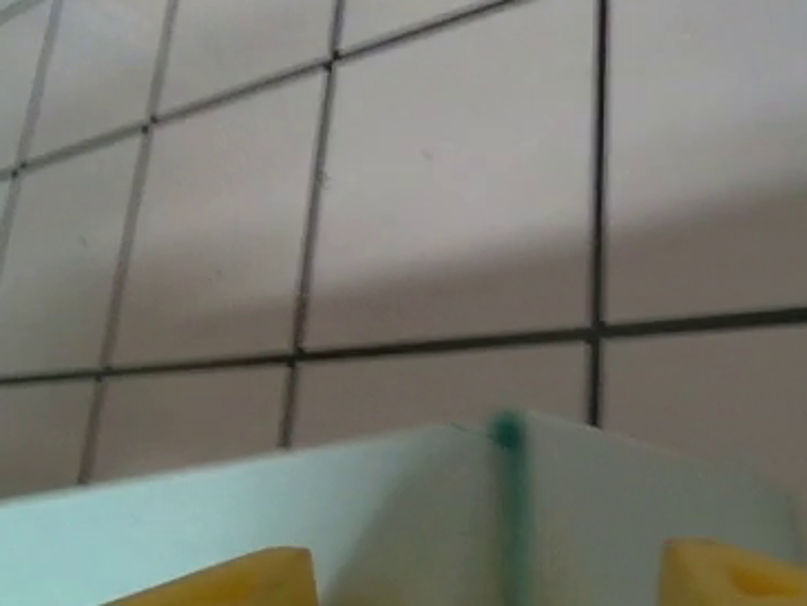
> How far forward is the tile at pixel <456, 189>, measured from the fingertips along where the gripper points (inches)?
6.3 in
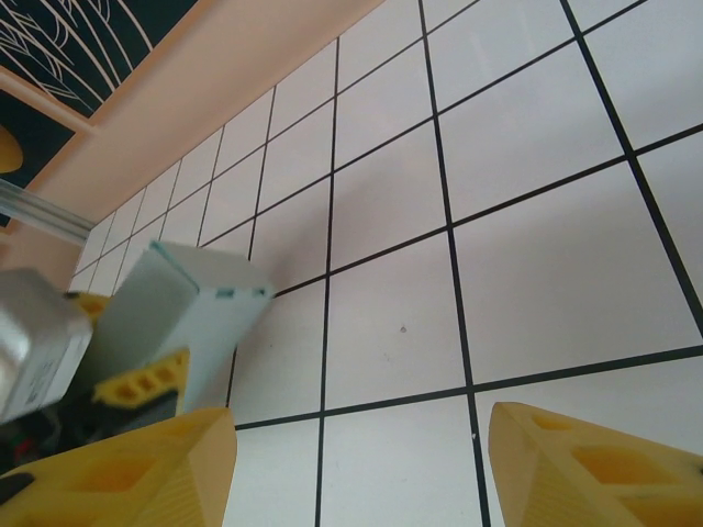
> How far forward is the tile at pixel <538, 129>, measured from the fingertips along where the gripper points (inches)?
7.8 in
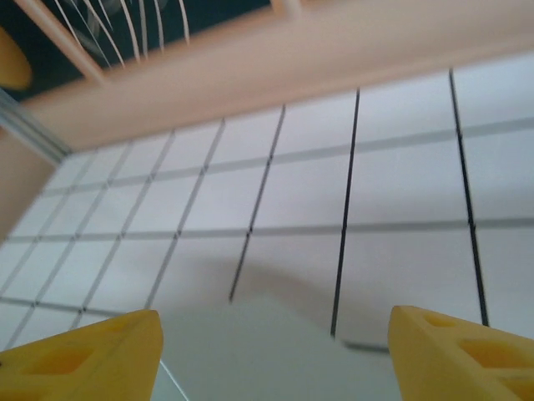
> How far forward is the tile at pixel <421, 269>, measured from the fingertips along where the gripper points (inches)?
5.2 in
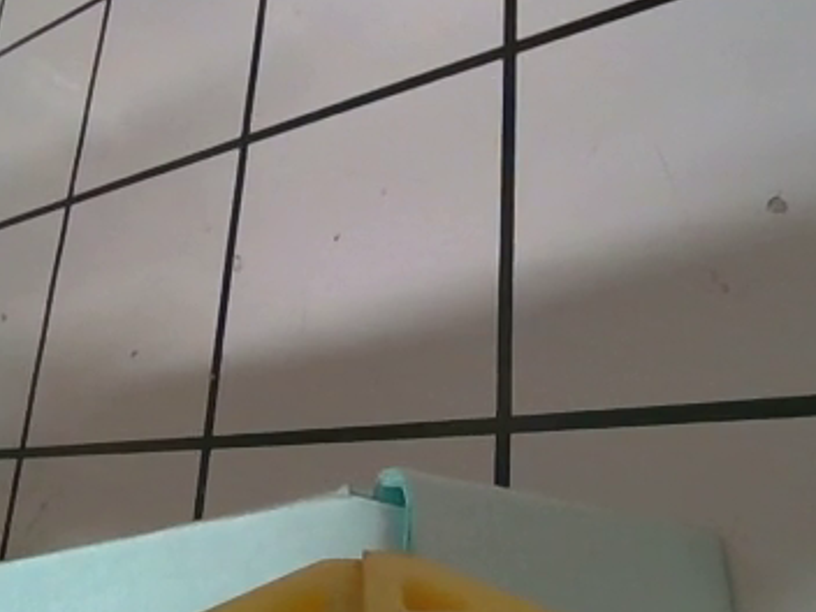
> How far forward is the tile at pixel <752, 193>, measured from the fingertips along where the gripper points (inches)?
4.3 in
